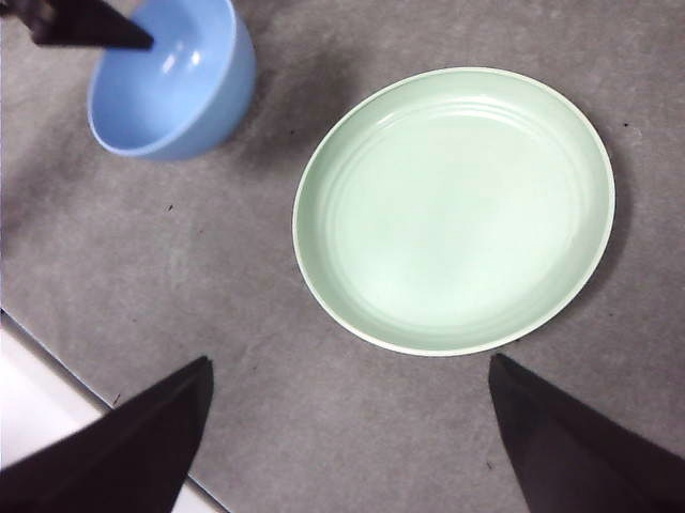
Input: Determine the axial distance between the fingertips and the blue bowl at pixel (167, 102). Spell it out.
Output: thirty centimetres
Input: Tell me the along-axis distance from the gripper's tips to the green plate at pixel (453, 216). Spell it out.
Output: twenty centimetres
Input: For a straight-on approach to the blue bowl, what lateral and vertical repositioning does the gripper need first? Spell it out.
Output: left by fifteen centimetres; up by five centimetres
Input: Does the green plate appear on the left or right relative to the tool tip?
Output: right
